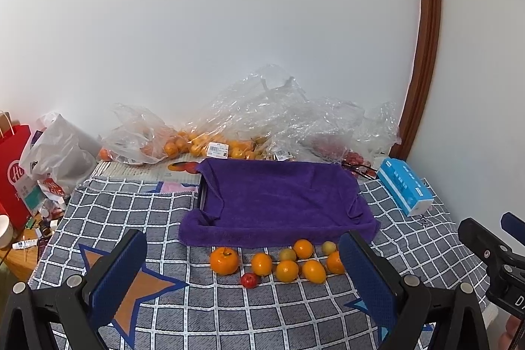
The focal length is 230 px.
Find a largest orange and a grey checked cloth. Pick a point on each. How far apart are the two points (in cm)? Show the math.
Largest orange: pixel (223, 258), depth ≈ 30.7 cm
Grey checked cloth: pixel (275, 337), depth ≈ 23.0 cm
Gap in the image plane ≈ 11.0 cm
Depth gap = 30.7 - 23.0 = 7.7 cm
Total distance = sqrt(gap in the image plane^2 + depth gap^2) = sqrt(11.0^2 + 7.7^2) = 13.4 cm
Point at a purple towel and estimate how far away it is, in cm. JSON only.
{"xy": [257, 203], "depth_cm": 44.9}
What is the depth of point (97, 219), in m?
0.369
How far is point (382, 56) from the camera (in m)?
0.559
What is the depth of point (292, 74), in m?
0.581
